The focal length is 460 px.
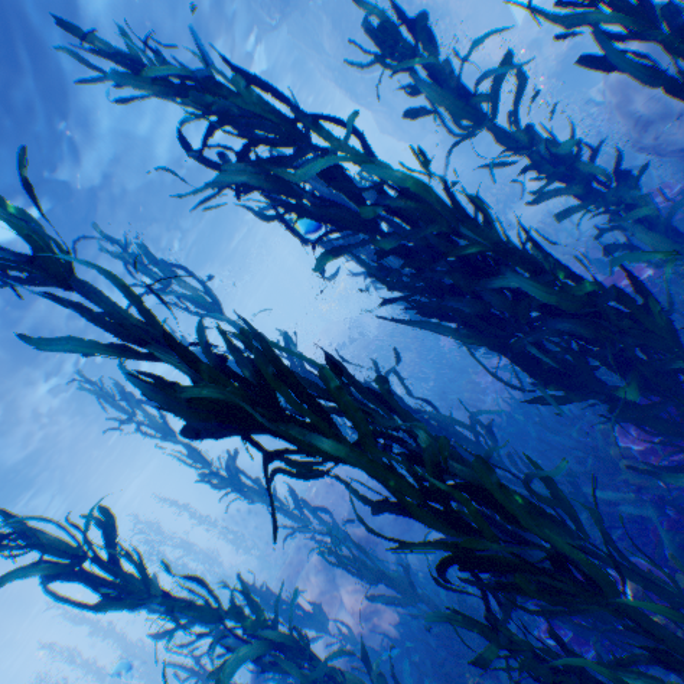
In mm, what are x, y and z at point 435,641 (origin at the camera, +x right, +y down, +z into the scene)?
(1537, 5053, 7968)

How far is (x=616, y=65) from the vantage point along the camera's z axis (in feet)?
11.9

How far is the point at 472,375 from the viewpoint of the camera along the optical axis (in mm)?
13645

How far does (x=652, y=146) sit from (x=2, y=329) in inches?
635

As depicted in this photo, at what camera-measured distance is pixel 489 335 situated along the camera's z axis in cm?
442

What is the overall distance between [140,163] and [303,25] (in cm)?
1032

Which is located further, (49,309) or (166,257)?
(166,257)

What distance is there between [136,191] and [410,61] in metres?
14.0

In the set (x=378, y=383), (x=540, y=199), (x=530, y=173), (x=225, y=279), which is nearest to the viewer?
(x=378, y=383)

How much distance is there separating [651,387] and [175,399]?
4.05 meters

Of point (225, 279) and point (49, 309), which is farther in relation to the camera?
point (225, 279)

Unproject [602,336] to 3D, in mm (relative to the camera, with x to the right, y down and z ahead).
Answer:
(2027, -41, 3753)

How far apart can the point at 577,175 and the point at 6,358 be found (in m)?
15.9

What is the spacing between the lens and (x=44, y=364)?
16290 mm

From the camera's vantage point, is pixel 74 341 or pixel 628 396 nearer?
pixel 74 341

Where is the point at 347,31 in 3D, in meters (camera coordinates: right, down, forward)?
(0.14, -12.55, 18.51)

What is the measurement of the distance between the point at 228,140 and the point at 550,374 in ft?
68.9

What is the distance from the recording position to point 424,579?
368 inches

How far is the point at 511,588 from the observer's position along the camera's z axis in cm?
273

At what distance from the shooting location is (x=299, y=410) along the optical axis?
260cm

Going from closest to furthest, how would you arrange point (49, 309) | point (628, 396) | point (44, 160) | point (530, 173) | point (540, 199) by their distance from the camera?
1. point (628, 396)
2. point (540, 199)
3. point (44, 160)
4. point (49, 309)
5. point (530, 173)

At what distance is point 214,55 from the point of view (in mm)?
15757

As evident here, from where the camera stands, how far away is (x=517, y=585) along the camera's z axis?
8.93ft
